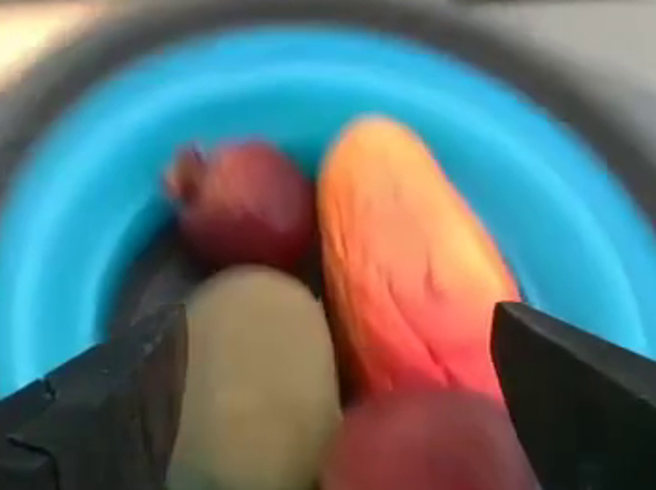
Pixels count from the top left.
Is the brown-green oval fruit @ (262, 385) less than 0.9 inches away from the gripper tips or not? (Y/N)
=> N.
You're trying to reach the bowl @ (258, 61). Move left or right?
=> Left.
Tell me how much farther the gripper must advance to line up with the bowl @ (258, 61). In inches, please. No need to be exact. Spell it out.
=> Four inches.
